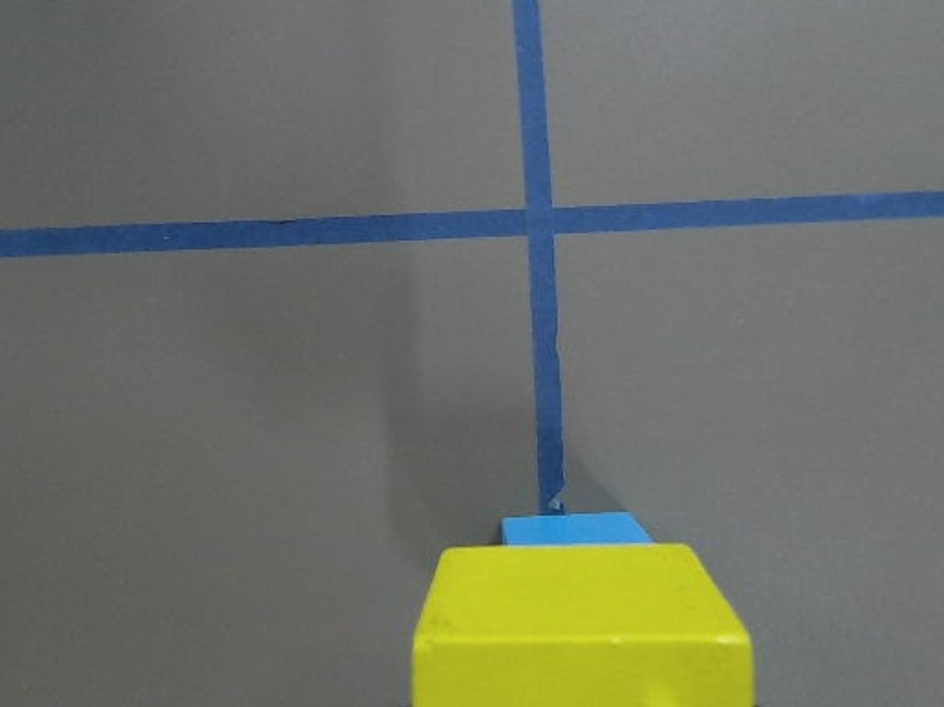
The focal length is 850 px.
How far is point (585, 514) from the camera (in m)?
0.312
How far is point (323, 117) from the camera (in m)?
0.312
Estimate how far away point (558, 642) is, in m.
0.133
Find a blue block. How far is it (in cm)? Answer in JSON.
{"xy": [576, 529], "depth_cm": 30.0}
